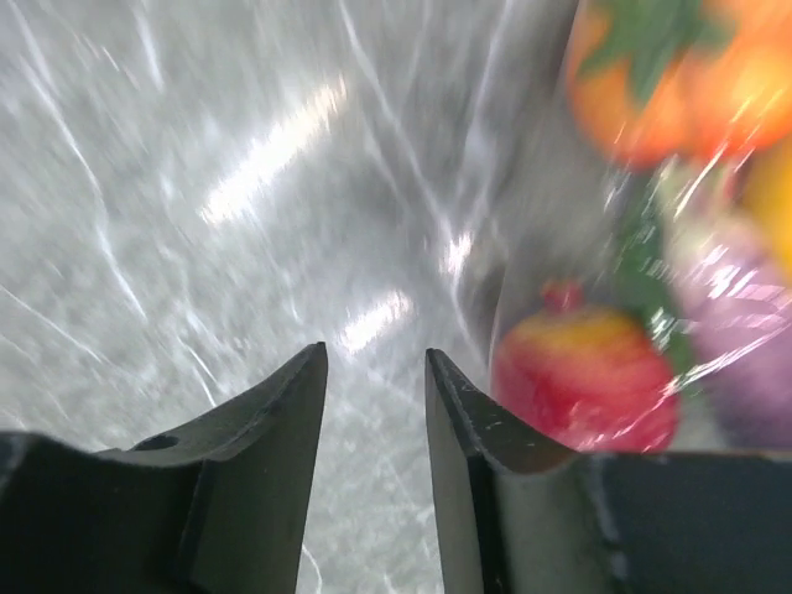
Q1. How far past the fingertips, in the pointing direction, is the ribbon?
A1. I don't see any ribbon in this image.

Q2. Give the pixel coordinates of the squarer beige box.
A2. I can't spot any squarer beige box.

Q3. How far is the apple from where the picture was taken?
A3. It's roughly 17.1 cm from the lens.

